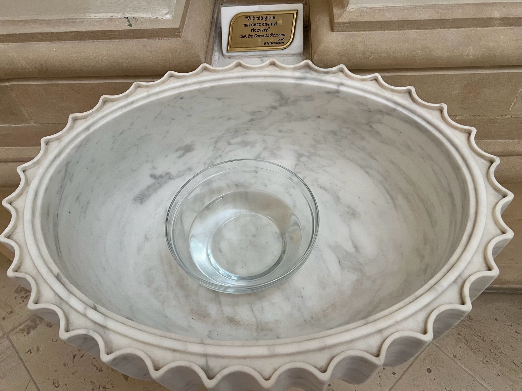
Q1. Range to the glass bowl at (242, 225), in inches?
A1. 26.7 in.

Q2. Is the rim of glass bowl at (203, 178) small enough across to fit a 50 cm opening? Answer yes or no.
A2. Yes.

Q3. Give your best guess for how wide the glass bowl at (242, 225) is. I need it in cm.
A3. 22.8 cm.

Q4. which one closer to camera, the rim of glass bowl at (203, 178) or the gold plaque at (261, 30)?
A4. The rim of glass bowl.

